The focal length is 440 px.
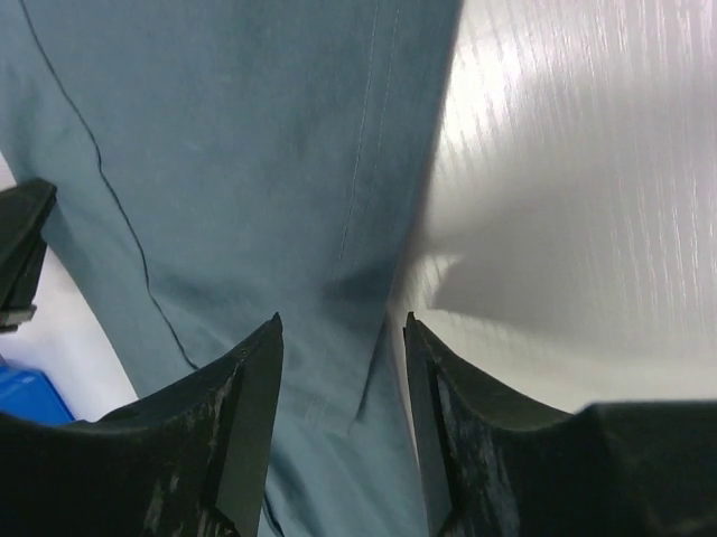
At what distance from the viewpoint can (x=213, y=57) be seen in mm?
152

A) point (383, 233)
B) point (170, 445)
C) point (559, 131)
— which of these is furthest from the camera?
point (383, 233)

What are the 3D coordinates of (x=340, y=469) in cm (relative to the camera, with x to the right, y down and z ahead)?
(-1.1, 9.9, 21.9)

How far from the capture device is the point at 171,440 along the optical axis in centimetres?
6.1

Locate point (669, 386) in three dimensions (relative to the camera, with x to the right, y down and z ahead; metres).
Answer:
(0.089, 0.033, 0.125)

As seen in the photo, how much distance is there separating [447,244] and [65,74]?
19.4cm

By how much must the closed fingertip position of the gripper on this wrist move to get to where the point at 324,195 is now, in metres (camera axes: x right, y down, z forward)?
(-0.007, -0.046, 0.006)

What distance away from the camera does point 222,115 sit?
0.532 ft

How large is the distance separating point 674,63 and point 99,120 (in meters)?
0.221

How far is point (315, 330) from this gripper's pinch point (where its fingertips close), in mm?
42

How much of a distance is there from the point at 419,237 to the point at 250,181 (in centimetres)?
7.0

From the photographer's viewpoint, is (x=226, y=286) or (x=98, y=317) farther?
(x=98, y=317)

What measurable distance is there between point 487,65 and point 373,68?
0.032 metres

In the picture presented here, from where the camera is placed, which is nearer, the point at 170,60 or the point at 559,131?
the point at 559,131

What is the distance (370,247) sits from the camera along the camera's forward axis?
0.157 meters

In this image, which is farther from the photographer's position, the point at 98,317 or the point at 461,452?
the point at 98,317

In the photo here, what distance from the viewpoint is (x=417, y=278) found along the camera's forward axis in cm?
15.5

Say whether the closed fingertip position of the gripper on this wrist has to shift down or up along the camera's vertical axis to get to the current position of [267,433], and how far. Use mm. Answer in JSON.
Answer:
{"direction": "down", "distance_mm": 25}

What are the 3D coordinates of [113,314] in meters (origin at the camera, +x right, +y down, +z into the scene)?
(-0.164, 0.029, 0.288)

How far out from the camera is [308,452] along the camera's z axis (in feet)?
0.745

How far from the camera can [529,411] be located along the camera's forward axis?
2.84 inches

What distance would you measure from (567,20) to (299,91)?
7.8 cm

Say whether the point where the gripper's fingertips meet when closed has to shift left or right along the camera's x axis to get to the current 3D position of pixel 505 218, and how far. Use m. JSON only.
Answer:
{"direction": "right", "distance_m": 0.048}

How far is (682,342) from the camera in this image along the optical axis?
11.8cm

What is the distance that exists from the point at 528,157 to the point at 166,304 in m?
0.202

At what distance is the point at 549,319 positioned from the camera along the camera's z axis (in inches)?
5.36

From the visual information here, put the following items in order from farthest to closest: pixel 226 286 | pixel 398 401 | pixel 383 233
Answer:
pixel 226 286
pixel 398 401
pixel 383 233
